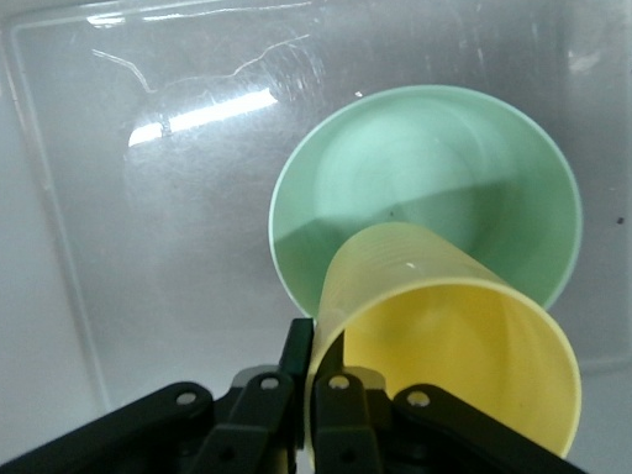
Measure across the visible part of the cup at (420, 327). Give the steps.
Physical size ≈ 7.5 cm
Edges: (318, 308), (574, 356)
Size in the image = sqrt((574 - 318)^2 + (356 - 308)^2) = 260 px
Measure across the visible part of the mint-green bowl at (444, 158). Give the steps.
Physical size ≈ 13.9 cm
Edges: (272, 204), (578, 192)
Size in the image = sqrt((578 - 272)^2 + (204 - 192)^2) = 306 px
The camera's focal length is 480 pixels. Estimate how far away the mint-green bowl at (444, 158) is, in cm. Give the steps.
Distance from the camera = focal length * physical size / size in the image = 480 * 13.9 / 306 = 21.8 cm
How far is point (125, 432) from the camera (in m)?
0.099
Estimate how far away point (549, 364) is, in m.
0.140
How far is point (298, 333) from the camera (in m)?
0.149
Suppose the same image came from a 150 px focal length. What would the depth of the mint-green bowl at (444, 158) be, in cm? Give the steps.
Distance from the camera = focal length * physical size / size in the image = 150 * 13.9 / 306 = 6.8 cm
